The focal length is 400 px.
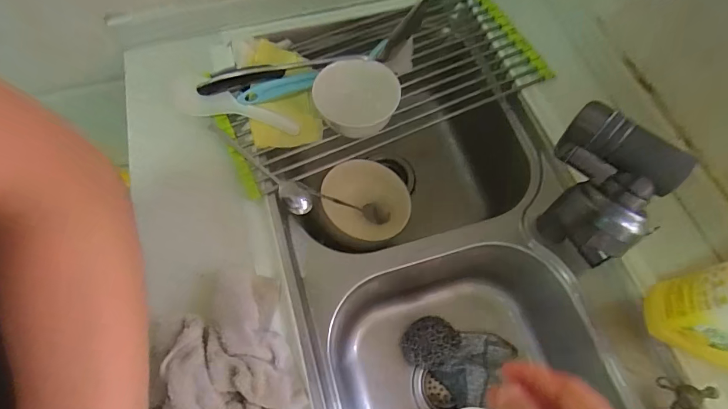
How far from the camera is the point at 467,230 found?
0.513m

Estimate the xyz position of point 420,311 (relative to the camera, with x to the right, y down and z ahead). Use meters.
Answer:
(0.085, 0.161, 0.600)

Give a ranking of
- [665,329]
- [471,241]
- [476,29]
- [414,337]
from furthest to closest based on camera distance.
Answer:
[476,29] > [414,337] > [471,241] > [665,329]

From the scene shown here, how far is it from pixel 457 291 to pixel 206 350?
35.0 cm

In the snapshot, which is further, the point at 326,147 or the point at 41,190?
the point at 326,147

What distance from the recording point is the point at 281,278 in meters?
0.481

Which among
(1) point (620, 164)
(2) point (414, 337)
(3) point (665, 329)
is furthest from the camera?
(2) point (414, 337)

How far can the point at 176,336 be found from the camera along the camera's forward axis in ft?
1.358

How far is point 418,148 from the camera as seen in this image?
73.5 centimetres

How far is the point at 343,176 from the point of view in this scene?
613 mm

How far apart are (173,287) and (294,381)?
0.176m

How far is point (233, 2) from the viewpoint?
61.4cm

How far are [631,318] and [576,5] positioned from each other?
1.626 ft

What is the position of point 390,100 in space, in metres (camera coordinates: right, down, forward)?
(0.034, -0.133, 0.515)

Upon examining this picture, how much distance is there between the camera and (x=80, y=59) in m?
0.605

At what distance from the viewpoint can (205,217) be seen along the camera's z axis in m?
0.512

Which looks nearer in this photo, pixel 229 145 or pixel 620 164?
pixel 620 164

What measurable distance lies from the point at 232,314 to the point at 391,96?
32.2cm

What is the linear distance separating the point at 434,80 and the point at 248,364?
0.448 meters

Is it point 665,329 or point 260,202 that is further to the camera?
point 260,202

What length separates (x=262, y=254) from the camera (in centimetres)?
49.1

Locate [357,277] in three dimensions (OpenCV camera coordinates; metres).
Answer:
(-0.008, 0.089, 0.489)

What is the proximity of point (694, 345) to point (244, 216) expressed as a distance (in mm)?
508
